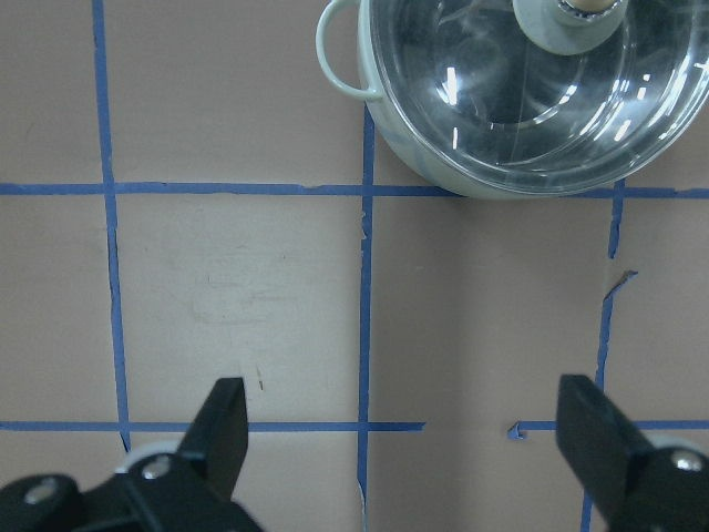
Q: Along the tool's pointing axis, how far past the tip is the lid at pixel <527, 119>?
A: 11.8 inches.
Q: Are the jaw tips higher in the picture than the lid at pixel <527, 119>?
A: No.
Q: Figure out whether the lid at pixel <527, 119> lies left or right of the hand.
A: Right.
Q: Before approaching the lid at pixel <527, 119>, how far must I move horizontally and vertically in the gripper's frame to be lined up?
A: 4.6 inches to the right / 4.0 inches up.
